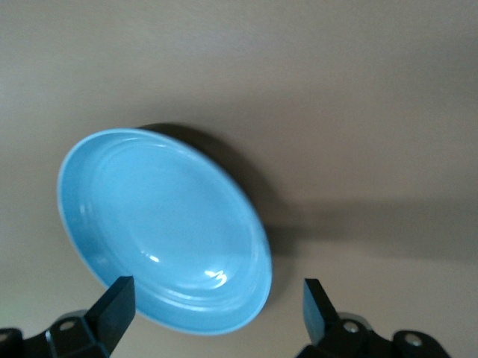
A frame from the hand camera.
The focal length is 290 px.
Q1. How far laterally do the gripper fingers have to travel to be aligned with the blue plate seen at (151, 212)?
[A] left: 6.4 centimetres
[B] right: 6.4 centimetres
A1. A

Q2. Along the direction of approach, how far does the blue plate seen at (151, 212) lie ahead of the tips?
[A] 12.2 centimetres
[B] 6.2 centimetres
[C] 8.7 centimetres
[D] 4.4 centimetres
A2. C

